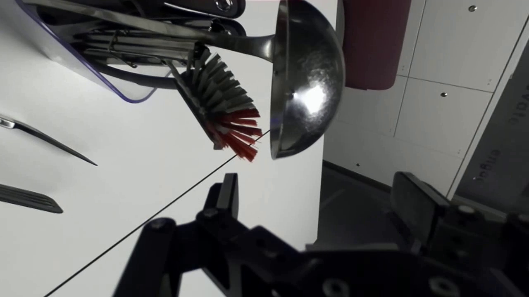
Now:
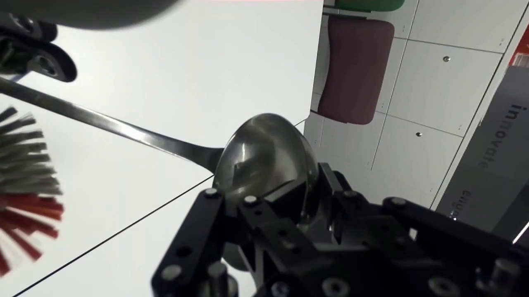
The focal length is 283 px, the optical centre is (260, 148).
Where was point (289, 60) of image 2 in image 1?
hidden
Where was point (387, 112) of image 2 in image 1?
[409, 75]
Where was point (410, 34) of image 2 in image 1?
out of view
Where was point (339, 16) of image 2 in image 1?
out of view
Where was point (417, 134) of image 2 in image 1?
[442, 94]
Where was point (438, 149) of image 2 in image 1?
[466, 108]
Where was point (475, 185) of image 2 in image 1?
[505, 143]
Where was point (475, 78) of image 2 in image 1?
[505, 26]
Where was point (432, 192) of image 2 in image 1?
[461, 153]
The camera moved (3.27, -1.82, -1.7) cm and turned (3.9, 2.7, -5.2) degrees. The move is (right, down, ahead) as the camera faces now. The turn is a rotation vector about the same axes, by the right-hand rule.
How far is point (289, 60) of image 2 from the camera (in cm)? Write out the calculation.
In image 1: hidden, so can't triangulate
Estimated depth ≈ 68.2 cm
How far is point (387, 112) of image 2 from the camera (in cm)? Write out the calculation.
In image 1: (409, 75)
Lens distortion: small
Without the rotation = (409, 75) rotated by (-3.9, -2.7, 5.2) degrees = (395, 109)
Shift in x = 395 − 387 = 8 px, too small to triangulate
Estimated depth ≈ 151.9 cm
